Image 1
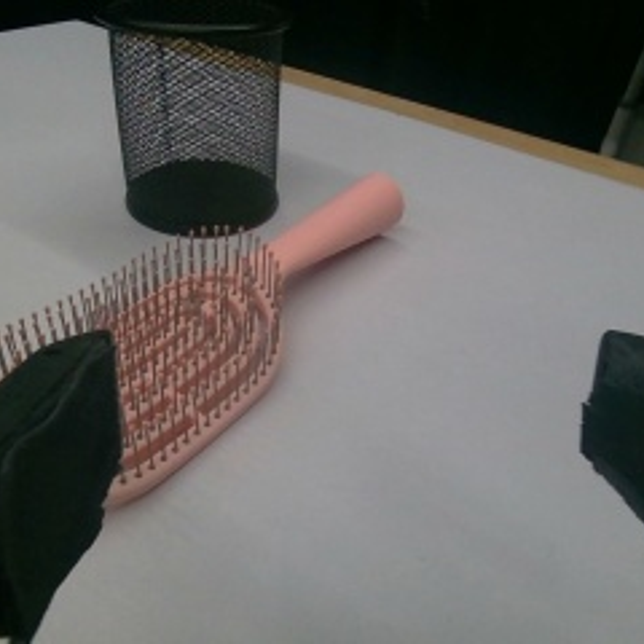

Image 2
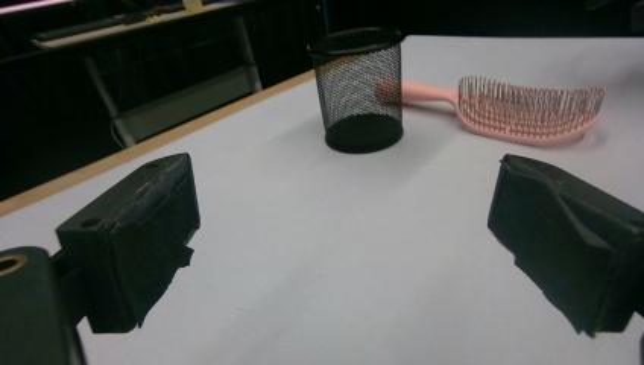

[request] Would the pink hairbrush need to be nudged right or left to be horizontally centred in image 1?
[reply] Right.
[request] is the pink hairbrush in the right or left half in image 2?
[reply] Right.
